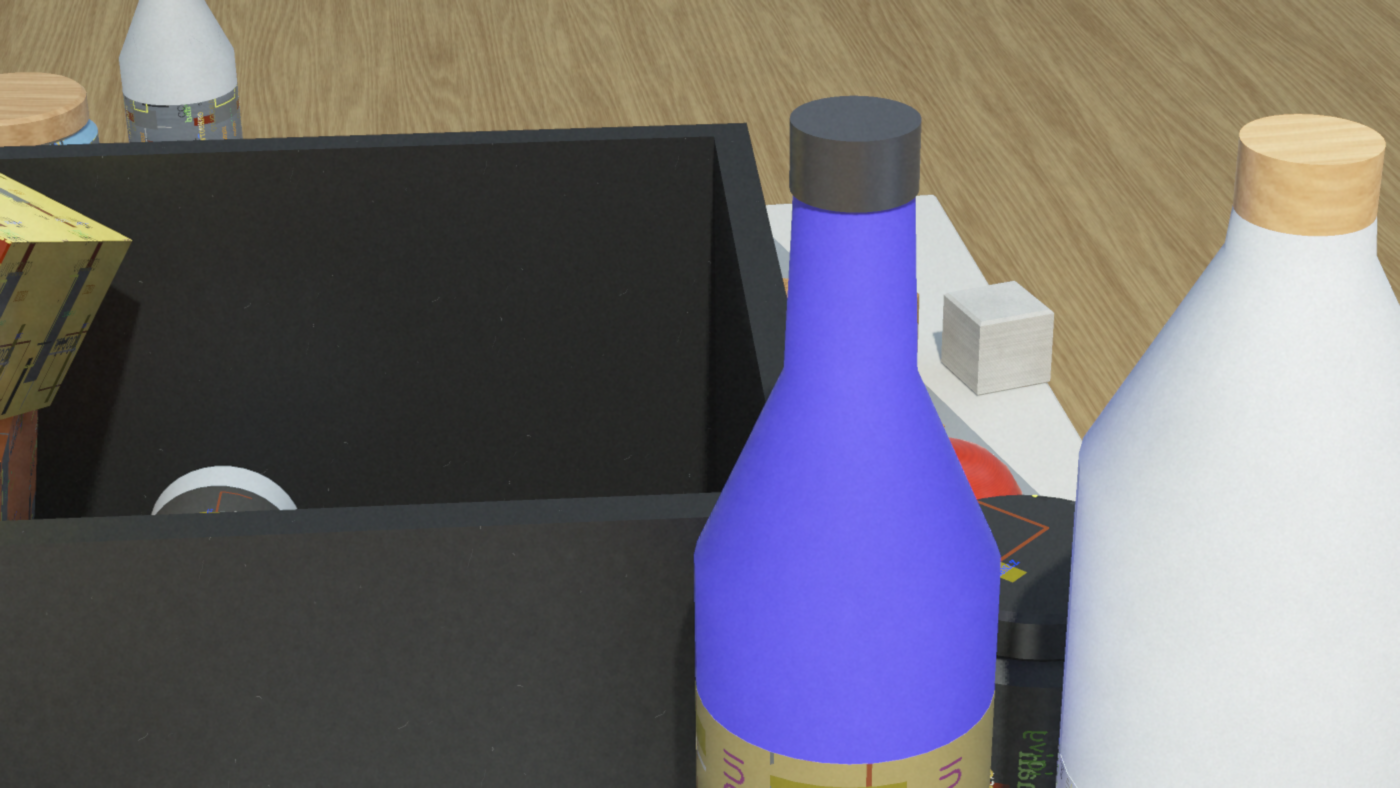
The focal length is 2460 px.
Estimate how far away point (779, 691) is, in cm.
59.0
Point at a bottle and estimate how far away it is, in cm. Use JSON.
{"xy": [848, 511], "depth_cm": 57.6}
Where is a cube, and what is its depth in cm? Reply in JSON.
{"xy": [997, 337], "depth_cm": 109.2}
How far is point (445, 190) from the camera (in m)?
0.920
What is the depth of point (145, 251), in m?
0.923
